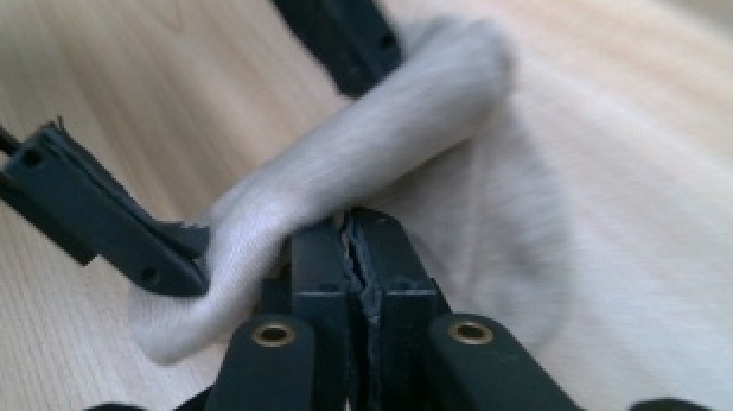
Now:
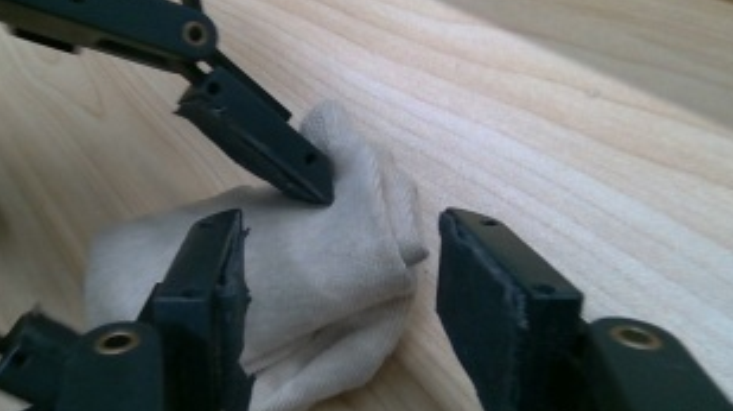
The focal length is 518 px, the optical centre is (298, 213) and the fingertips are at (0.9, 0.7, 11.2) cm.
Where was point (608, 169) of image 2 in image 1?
out of view
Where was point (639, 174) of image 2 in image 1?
out of view
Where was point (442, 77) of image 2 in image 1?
[566, 33]
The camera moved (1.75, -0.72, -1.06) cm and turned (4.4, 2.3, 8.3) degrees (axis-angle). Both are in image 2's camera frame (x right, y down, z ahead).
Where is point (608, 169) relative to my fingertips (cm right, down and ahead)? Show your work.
Same point in image 1: out of view, so can't triangulate
Depth ≈ 13.9 cm
Right of the camera = (x - centre x) · depth / focal length = (608 - 298) · 13.9 / 518 = 8.3 cm
Down from the camera = (y - centre y) · depth / focal length = (169 - 213) · 13.9 / 518 = -1.2 cm
Offset = (right, down, depth) - fingertips = (8.3, -1.2, 13.9) - (0.9, 0.7, 11.2) = (7.4, -1.9, 2.7) cm
Would the fingertips close on that exact spot? no
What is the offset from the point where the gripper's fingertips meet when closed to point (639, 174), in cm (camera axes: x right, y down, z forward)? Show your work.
Same point in image 1: out of view, so can't triangulate
Depth ≈ 13.6 cm
Right of the camera = (x - centre x) · depth / focal length = (639 - 298) · 13.6 / 518 = 9.0 cm
Down from the camera = (y - centre y) · depth / focal length = (174 - 213) · 13.6 / 518 = -1.0 cm
Offset = (right, down, depth) - fingertips = (9.0, -1.0, 13.6) - (0.9, 0.7, 11.2) = (8.1, -1.7, 2.4) cm
Would the fingertips close on that exact spot? no
